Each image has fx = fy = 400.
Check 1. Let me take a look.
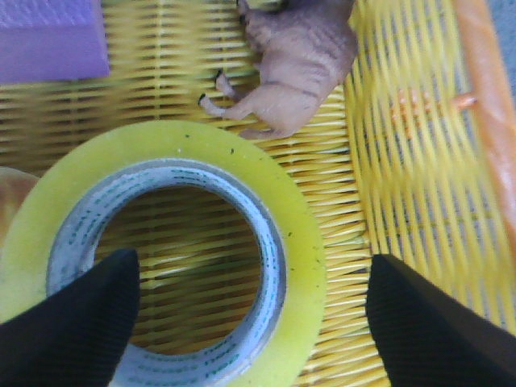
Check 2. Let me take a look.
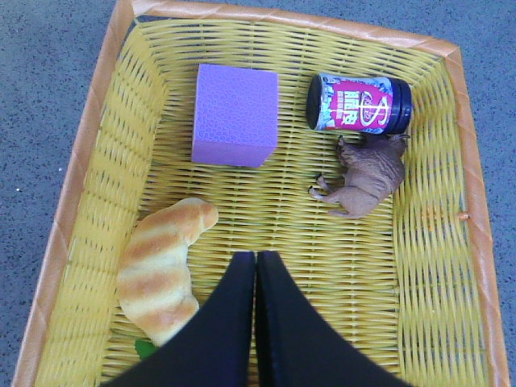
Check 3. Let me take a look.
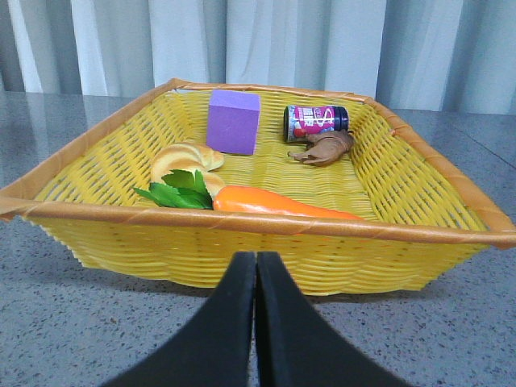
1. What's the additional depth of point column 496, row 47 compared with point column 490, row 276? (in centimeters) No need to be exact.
38 centimeters
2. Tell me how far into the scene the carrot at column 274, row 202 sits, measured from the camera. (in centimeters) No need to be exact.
30 centimeters
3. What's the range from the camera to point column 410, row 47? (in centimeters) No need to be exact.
70 centimeters
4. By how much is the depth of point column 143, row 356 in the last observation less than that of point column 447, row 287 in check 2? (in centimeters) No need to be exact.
6 centimeters
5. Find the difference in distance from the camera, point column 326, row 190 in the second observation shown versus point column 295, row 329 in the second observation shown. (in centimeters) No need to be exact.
27 centimeters
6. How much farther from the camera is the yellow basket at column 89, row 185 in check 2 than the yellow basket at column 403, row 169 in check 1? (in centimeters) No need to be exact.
7 centimeters
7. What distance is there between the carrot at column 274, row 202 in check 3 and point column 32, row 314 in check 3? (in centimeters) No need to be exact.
18 centimeters
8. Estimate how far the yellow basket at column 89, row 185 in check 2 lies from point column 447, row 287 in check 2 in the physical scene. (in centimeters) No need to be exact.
26 centimeters
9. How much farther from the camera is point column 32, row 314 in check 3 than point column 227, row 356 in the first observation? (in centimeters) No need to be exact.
11 centimeters
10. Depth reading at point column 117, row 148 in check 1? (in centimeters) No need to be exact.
14 centimeters
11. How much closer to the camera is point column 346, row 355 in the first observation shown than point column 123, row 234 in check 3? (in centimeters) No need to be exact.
3 centimeters
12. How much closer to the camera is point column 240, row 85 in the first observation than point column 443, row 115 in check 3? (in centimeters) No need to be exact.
50 centimeters
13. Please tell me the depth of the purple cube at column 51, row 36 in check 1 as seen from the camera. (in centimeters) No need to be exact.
14 centimeters
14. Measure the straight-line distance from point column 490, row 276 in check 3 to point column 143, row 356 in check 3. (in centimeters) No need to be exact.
26 centimeters
